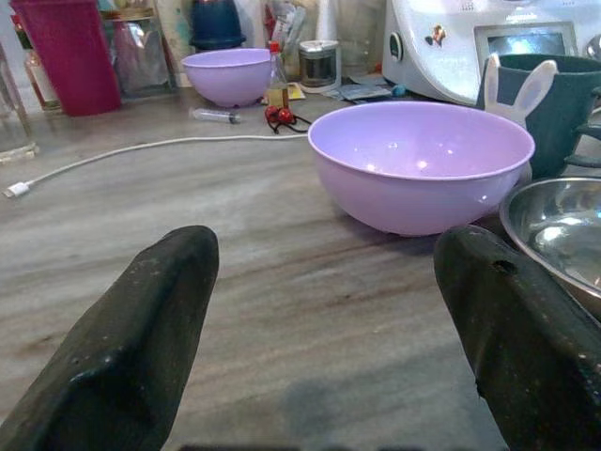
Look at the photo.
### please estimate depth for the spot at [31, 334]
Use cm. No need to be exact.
19 centimeters

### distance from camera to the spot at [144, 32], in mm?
568 millimeters

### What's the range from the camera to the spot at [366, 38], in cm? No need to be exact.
63 centimeters

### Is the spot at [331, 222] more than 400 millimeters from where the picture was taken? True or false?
False

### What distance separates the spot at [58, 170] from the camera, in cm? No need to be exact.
36 centimeters

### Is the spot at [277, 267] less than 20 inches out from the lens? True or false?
True

